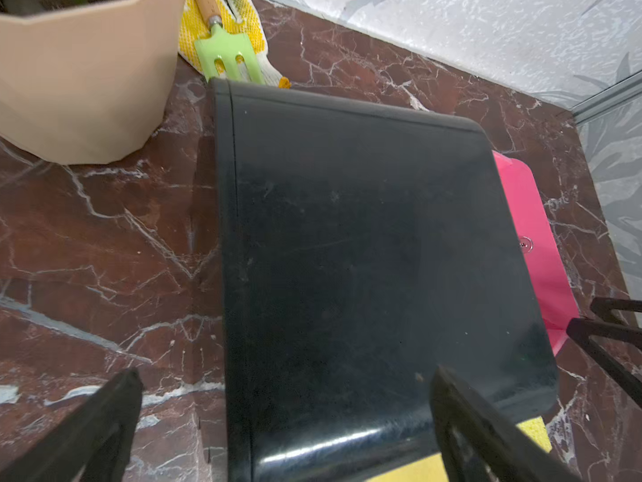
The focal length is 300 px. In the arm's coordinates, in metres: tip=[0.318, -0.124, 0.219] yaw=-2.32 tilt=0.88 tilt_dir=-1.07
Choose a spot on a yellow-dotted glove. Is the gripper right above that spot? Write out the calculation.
Yellow-dotted glove: pixel (239, 15)
Spot straight below the gripper: (262, 373)
Error right in the picture ≈ 0.010 m, after correcting for the viewing angle (in raw pixels, the point is left of the landing spot)
Error up in the picture ≈ 0.380 m
Picture right, in the arm's axes = (cos(yaw), sin(yaw)) = (cos(-2.32), sin(-2.32)) = (-0.681, -0.732)
Picture up, in the arm's axes = (-sin(yaw), cos(yaw)) = (0.732, -0.681)
Move = error right × picture right + error up × picture up = 0.010 × (-0.681, -0.732) + 0.380 × (0.732, -0.681) = (0.271, -0.266) m
Target = tip + move = (0.318, -0.124) + (0.271, -0.266) = (0.589, -0.390) m
Length of the move = √(0.271² + (-0.266)²) = 0.380 m
Lined up (within 0.02 m)? 0.380 ≥ 0.02, so no
